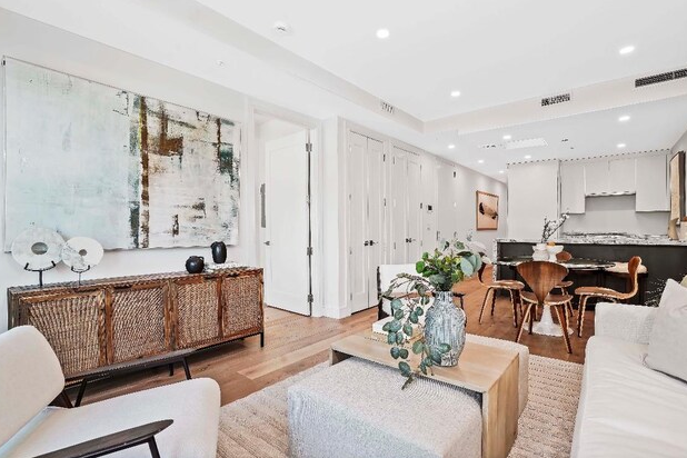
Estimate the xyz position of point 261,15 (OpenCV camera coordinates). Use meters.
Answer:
(-0.61, -1.60, 2.60)

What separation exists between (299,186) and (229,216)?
1.32 meters

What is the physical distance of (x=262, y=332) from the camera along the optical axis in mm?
3351

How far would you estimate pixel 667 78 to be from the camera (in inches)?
139

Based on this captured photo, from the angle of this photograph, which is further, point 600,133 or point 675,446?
point 600,133

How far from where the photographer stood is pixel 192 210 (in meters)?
3.24

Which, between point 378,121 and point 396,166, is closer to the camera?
point 378,121

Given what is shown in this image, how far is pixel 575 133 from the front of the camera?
5.09 meters

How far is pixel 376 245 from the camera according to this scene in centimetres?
509

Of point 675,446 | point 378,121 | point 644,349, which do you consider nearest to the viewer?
point 675,446

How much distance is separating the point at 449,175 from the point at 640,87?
12.3ft

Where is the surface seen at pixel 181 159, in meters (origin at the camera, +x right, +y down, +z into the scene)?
(-1.47, -0.63, 3.16)

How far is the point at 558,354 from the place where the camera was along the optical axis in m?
3.12

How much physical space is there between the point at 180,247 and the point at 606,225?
8.02 metres

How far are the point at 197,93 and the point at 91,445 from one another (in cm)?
304

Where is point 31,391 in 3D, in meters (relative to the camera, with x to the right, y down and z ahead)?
(-1.19, 0.62, 1.35)

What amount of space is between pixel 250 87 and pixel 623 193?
7.25 meters

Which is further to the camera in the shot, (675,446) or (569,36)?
(569,36)

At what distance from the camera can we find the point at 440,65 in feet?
11.3

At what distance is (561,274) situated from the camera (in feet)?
10.5

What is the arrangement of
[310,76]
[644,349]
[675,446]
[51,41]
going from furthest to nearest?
[310,76] → [51,41] → [644,349] → [675,446]

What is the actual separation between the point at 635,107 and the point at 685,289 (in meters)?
3.01

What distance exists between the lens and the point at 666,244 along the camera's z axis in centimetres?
442
